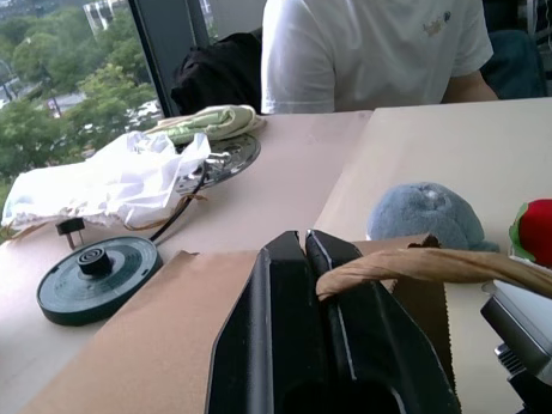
Operator: Depth-wise, the surface at x=374, y=36 or the surface at x=120, y=207: which comes first?
Robot: surface at x=120, y=207
Operator: Depth-wise, the surface at x=320, y=278 or the white shirt at x=381, y=19: which comes first?
Robot: surface at x=320, y=278
Operator: Depth-wise, the surface at x=144, y=371 or the surface at x=509, y=56: which comes first?
Robot: surface at x=144, y=371
Operator: Depth-wise, the surface at x=84, y=304 or the surface at x=217, y=116: which comes first?
Robot: surface at x=84, y=304
Operator: distance from the surface at x=320, y=278 to the white shirt at x=381, y=19 in m? Round it. Digits only.
Robot: 0.81
